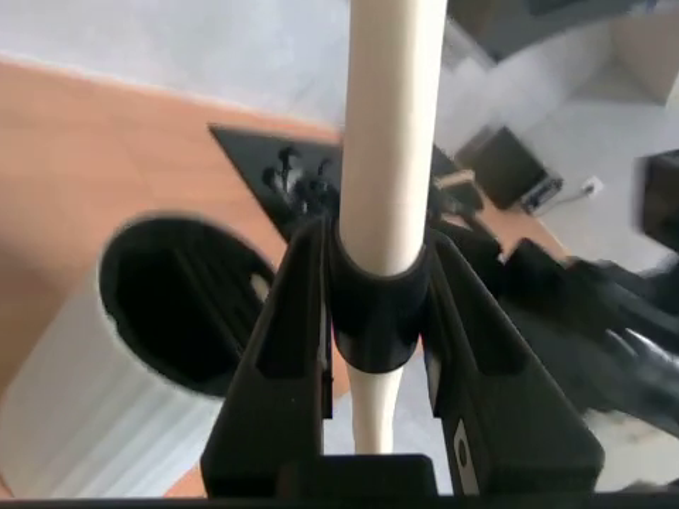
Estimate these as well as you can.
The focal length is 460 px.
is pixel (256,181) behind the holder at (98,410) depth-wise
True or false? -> true
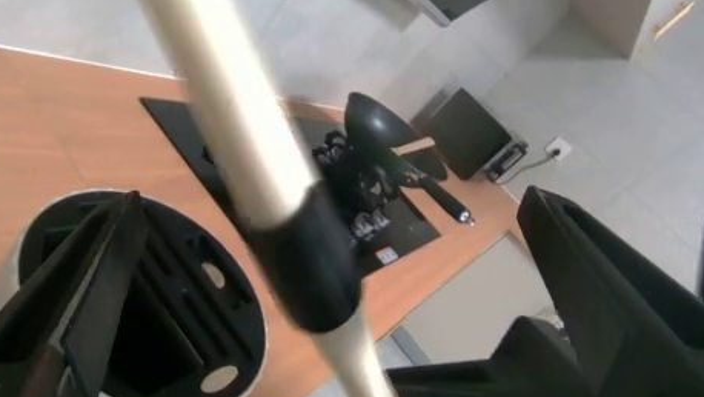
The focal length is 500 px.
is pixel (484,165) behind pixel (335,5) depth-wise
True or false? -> true
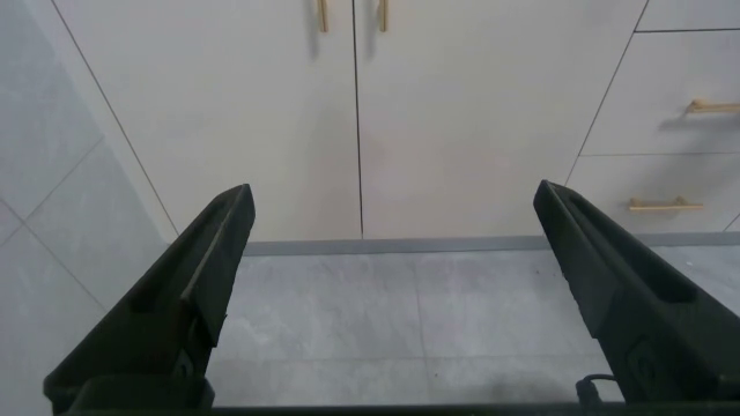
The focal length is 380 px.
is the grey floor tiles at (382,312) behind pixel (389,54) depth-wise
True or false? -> true
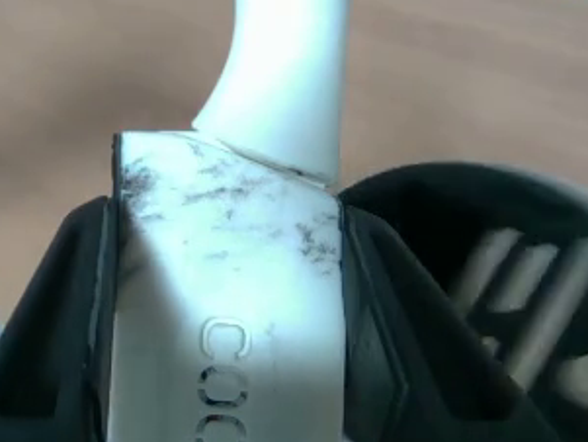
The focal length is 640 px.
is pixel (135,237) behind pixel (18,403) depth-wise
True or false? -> true
